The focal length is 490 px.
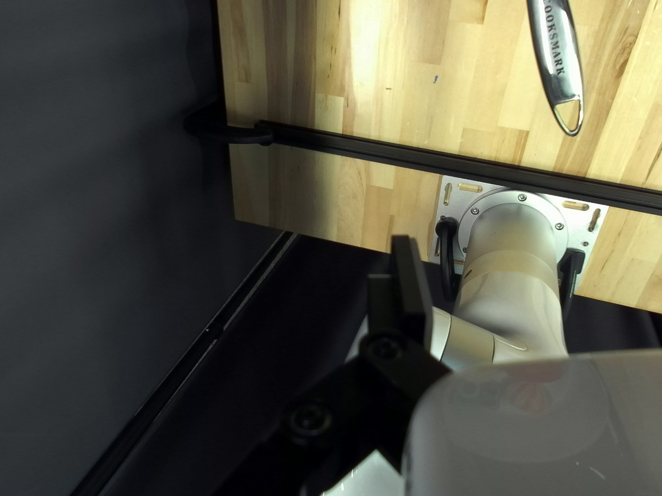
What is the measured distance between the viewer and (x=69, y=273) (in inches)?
21.20

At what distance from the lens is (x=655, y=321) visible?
902 mm

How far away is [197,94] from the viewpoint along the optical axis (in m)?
0.695

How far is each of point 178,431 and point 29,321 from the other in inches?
12.96

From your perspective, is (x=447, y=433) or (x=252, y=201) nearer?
(x=447, y=433)

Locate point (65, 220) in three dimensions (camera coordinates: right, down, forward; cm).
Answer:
(-27.3, -2.9, 51.8)

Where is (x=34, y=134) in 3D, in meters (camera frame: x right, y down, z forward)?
(-0.273, -0.104, 0.465)

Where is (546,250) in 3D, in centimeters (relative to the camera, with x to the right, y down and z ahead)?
(20.8, 0.2, 46.2)

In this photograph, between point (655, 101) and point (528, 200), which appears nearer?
point (655, 101)

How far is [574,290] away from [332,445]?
0.587m

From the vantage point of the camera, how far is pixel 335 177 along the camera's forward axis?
2.053ft

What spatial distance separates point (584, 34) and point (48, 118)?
51.4 centimetres

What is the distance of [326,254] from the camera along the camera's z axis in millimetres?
1094

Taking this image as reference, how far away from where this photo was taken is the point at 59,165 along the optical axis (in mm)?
498

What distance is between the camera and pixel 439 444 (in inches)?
2.62

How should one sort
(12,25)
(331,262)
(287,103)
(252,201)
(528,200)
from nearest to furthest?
(12,25)
(528,200)
(287,103)
(252,201)
(331,262)

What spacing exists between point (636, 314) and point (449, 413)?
103.3 centimetres

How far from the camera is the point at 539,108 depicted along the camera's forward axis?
1.651 feet

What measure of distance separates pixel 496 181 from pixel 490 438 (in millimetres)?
521

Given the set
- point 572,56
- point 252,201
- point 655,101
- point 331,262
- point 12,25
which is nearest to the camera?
point 572,56

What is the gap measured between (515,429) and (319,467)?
0.039 metres

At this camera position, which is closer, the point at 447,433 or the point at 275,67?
the point at 447,433

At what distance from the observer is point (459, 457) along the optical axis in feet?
0.211
